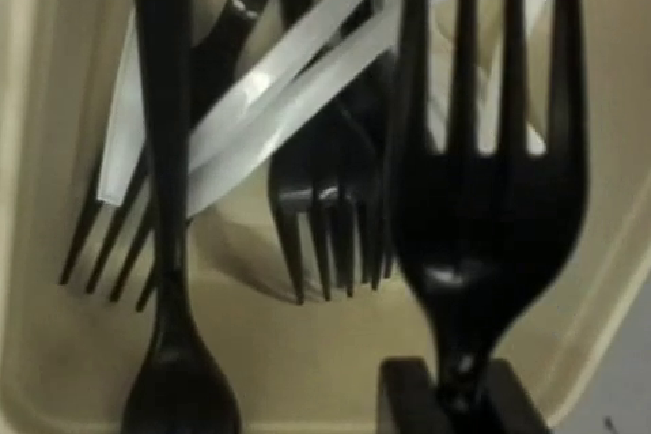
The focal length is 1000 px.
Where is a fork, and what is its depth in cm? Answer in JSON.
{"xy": [485, 208], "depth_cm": 15.6}
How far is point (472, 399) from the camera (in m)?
0.159
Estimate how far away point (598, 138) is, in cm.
22.7
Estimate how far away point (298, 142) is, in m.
0.221
